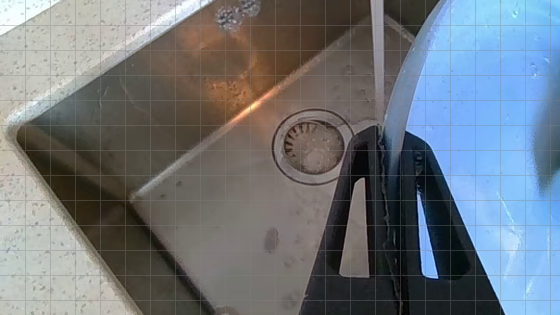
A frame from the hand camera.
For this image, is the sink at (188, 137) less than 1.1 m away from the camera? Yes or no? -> Yes
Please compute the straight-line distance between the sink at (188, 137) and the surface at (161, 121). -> About 0.061 m
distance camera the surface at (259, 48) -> About 0.586 m
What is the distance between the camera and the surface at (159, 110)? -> About 0.545 m
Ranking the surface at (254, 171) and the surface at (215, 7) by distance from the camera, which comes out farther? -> The surface at (254, 171)
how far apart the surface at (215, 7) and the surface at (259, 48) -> About 0.107 m
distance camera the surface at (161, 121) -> About 0.562 m
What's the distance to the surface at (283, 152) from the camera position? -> About 0.631 m
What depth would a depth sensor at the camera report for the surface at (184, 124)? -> About 0.594 m
